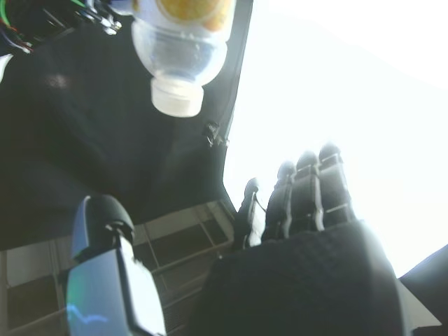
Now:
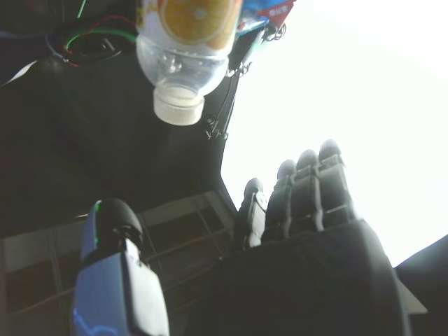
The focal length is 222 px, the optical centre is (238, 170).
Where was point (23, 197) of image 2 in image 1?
[25, 208]
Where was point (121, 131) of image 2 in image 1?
[123, 140]
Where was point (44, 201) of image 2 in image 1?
[46, 212]
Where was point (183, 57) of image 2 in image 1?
[180, 39]
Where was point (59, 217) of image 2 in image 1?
[61, 229]
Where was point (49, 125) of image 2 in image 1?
[51, 135]
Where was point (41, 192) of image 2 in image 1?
[43, 203]
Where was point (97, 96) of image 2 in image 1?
[99, 105]
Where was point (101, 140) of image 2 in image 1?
[103, 149]
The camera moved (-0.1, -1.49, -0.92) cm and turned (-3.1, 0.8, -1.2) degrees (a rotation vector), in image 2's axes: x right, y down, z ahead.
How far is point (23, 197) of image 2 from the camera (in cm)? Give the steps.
Match in image 1: (25, 208)
Lens distortion: too large to triangulate
Depth ≈ 69.8 cm
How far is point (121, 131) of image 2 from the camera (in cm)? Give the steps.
Match in image 1: (123, 140)
Lens distortion: small
Corrected for the turn = (123, 140) rotated by (3.1, -0.8, 1.2) degrees = (119, 125)
Shift in y = 125 − 131 = -6 px, too small to triangulate
Depth ≈ 69.0 cm
